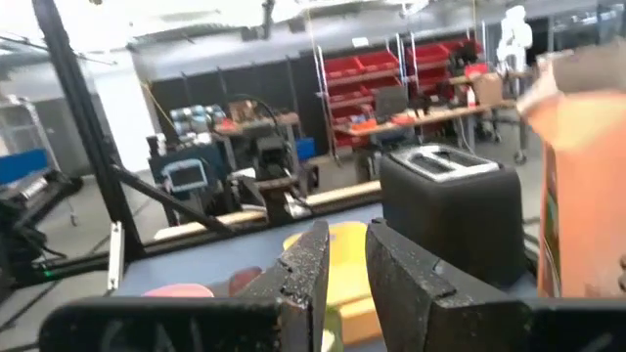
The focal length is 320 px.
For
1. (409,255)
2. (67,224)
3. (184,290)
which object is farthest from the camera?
(67,224)

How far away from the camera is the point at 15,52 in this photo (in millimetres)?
3594

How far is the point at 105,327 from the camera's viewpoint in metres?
0.034

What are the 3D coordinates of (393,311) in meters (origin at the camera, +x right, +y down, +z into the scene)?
(0.019, 0.033, 0.077)

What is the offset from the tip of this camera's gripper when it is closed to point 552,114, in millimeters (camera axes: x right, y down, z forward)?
(161, -64, 115)

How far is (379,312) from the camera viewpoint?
0.289ft

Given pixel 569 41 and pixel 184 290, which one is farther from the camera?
pixel 569 41

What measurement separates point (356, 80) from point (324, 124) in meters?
0.766

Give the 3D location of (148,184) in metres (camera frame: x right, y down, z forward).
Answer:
(-0.383, 0.016, 0.723)

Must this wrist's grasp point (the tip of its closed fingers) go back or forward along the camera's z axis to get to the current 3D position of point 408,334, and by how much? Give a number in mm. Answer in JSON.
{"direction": "back", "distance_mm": 41}

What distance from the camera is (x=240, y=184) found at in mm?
597

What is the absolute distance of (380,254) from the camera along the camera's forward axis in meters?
0.085

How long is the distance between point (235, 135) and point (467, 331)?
2949 millimetres

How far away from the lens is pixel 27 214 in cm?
72.7

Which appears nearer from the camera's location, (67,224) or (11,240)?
(11,240)

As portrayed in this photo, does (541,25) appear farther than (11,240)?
Yes

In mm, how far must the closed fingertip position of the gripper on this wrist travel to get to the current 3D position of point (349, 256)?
473

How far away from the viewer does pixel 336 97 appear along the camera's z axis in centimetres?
448.7

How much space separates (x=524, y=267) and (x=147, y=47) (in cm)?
488.8

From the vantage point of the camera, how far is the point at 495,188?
39.1 cm

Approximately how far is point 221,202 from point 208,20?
2.792m

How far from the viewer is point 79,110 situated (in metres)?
0.651

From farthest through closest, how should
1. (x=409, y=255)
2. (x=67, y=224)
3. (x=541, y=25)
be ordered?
(x=541, y=25) → (x=67, y=224) → (x=409, y=255)

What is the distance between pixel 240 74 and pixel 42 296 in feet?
10.683

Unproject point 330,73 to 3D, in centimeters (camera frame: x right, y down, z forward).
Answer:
(22.2, -144.8, 439.5)

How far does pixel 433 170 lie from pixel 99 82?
4.827m

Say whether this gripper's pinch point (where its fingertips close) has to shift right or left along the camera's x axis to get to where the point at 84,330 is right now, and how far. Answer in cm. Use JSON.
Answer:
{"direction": "left", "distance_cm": 3.6}
